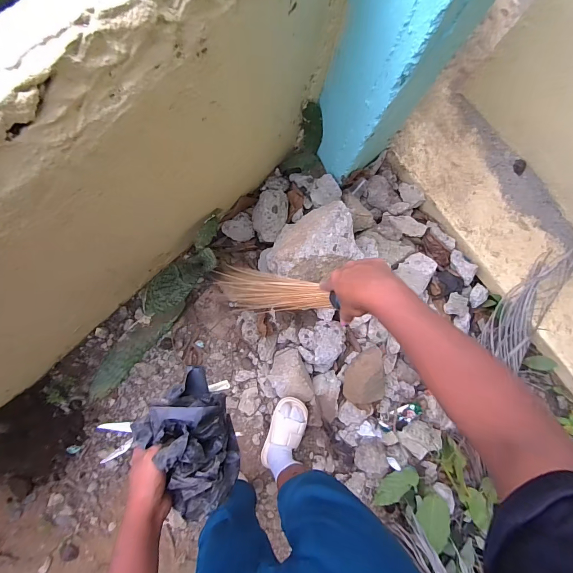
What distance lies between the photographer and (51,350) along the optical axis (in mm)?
854

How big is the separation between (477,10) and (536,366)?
40.09 inches

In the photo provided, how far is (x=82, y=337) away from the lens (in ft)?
3.076

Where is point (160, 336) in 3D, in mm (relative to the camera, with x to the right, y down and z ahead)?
(-382, 150, 1020)

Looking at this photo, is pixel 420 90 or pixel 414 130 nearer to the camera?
pixel 420 90

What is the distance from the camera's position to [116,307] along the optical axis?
96.9 cm

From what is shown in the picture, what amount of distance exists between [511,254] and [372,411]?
0.697 metres

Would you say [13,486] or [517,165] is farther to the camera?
[517,165]

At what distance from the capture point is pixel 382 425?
1148 mm

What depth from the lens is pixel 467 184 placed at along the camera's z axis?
1.147 meters

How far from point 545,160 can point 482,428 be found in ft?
3.889

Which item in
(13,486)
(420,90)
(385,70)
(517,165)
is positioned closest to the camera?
(385,70)

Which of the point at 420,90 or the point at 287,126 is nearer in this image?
the point at 420,90

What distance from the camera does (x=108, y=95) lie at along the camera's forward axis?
0.443 meters

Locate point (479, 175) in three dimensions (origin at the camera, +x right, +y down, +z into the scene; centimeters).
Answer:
(65.9, -37.9, 115.2)

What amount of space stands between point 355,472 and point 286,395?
351 millimetres

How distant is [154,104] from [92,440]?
910 millimetres

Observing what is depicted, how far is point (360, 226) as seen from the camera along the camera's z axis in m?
1.111

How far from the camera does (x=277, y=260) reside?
0.932 meters

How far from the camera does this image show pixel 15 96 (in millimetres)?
370

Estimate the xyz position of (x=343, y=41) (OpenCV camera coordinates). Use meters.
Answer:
(0.125, -0.537, 0.739)

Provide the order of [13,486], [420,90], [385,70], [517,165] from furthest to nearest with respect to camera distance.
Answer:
[517,165] > [13,486] > [420,90] > [385,70]

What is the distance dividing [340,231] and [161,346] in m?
0.632
